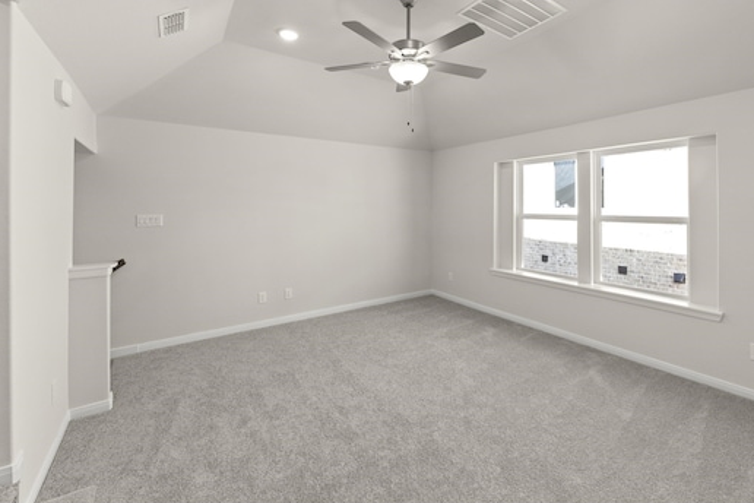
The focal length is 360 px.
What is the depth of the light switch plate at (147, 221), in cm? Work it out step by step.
Edge pixels: (134, 220), (163, 220)
Actual span ~ 30.3 cm
Span in the image = 163 - 134 = 29 px
Depth = focal length * actual span / span in the image = 360 * 30.3 / 29 = 376.1 cm
